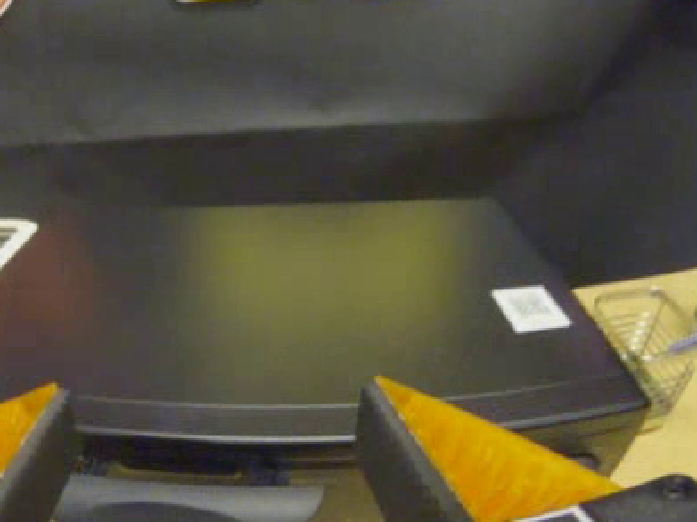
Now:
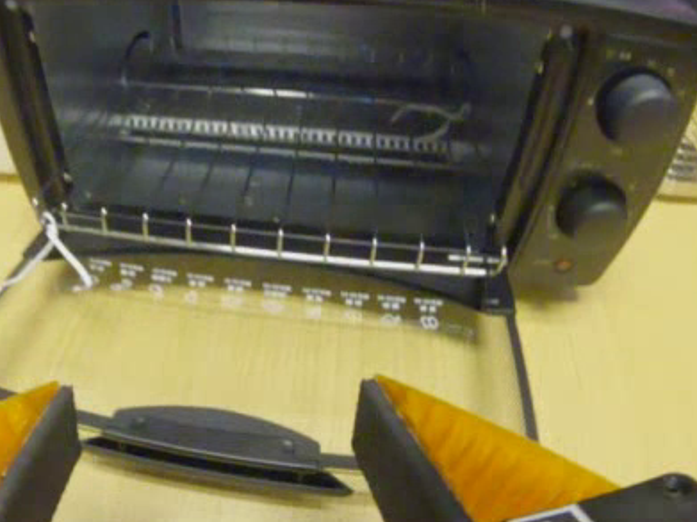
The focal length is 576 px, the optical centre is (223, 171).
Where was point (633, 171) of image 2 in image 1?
hidden
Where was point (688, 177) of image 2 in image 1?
[649, 411]
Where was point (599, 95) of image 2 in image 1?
hidden
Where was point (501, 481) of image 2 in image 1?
on the gripper
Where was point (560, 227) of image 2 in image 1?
out of view
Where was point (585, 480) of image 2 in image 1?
on the gripper
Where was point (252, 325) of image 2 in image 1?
out of view
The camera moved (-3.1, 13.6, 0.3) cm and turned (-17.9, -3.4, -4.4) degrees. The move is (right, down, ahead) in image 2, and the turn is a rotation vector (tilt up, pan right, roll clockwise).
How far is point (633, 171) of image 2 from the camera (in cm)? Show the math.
In image 1: hidden, so can't triangulate
Depth by eye ≈ 21.8 cm
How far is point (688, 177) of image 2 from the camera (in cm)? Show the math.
In image 1: (649, 411)
Lens distortion: too large to triangulate
Depth by eye ≈ 34.0 cm
